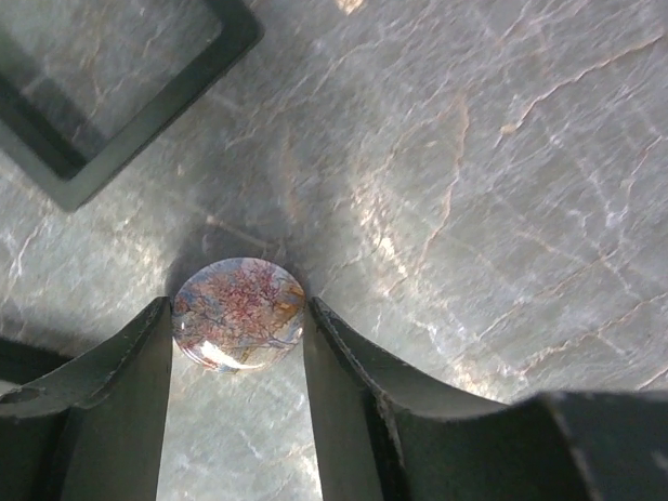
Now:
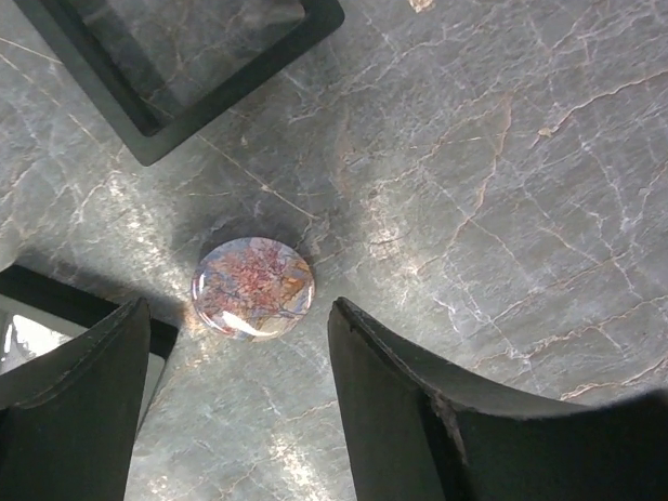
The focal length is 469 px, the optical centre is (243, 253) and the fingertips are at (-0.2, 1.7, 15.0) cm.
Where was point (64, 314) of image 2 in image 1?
[13, 377]
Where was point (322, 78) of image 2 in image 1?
[254, 96]
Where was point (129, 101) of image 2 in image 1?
[44, 143]
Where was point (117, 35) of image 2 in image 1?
[29, 74]
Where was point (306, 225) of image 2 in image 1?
[261, 255]
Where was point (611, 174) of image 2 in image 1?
[587, 167]
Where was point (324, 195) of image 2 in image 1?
[275, 221]
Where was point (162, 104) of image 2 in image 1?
[87, 141]
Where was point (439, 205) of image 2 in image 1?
[402, 219]
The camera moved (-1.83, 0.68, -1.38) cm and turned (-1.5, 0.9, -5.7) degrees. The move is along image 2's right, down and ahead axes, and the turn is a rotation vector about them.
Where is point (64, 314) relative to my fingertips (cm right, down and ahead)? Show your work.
In image 1: (13, 377)
Lens distortion: small
Corrected for the turn = (13, 377) rotated by (1.5, -0.9, 5.7) degrees = (-5, 341)
Shift in x = -5 - 64 = -69 px
Pixels from centre = -5 - 243 = -248 px
Depth = (focal length * move right - pixels from centre * move ahead) / shift = (469 * (-1.83) - (-248) * (-1.38)) / (-69) = (-858.27 - 342.24) / (-69) = -1200.51 / (-69) = 17.4 cm
Right of the camera = (x - centre x) * depth / focal length = (64 - 243) * 17.4 / 469 = -6.6 cm
Down from the camera = (y - centre y) * depth / focal length = (314 - 253) * 17.4 / 469 = 2.3 cm
Offset = (right, down, depth) - fingertips = (-6.6, 2.3, 17.4) - (-0.2, 1.7, 15.0) = (-6.4, 0.6, 2.4) cm
Between the fingers? no
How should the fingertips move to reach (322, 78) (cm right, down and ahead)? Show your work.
In image 1: (254, 96)
Lens distortion: small
Corrected for the turn = (254, 96) rotated by (1.5, -0.9, 5.7) degrees = (263, 84)
Shift in x = 263 - 322 = -59 px
Pixels from centre = 263 - 243 = 20 px
Depth = (focal length * move right - pixels from centre * move ahead) / shift = (469 * (-1.83) - 20 * (-1.38)) / (-59) = (-858.27 - (-27.6)) / (-59) = -830.67 / (-59) = 14.1 cm
Right of the camera = (x - centre x) * depth / focal length = (322 - 243) * 14.1 / 469 = 2.4 cm
Down from the camera = (y - centre y) * depth / focal length = (78 - 253) * 14.1 / 469 = -5.3 cm
Offset = (right, down, depth) - fingertips = (2.4, -5.3, 14.1) - (-0.2, 1.7, 15.0) = (2.6, -7.0, -0.9) cm
Between the fingers? no
